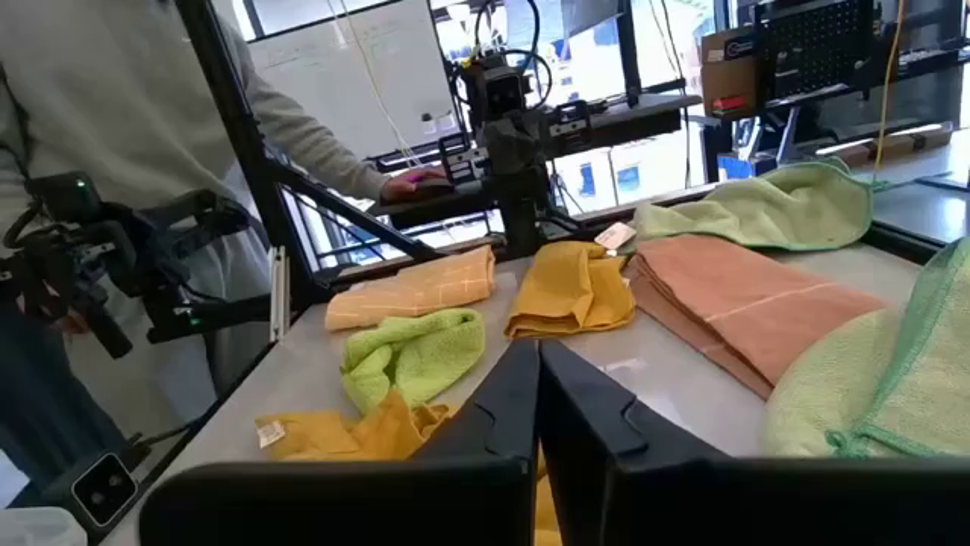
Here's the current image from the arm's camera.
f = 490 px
Is there more horizontal room between the pale green towel at pixel 870,399 and the left edge of the photo than between it and the right edge? yes
Does the pale green towel at pixel 870,399 appear somewhere other than left of the photo's centre? yes
